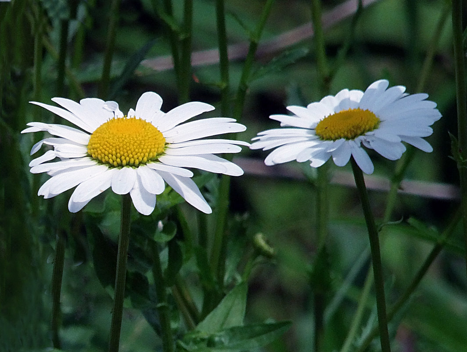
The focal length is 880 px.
In camera coordinates, the green leaf @ (248, 336) has a depth of 0.212 m.
Seen from the camera, the daisy flower @ (131, 151) lies at a depth of 0.192 m.
The scene depth at the yellow disc florets @ (125, 142) is 0.191 m.
Of the flower stem @ (120, 273) and the spot at (382, 112), the camera is closer to the flower stem @ (120, 273).
The white petal @ (202, 129) has a depth from the camera of 0.205 m.
Along the camera's viewing axis, the spot at (224, 269) is 0.251 m out.
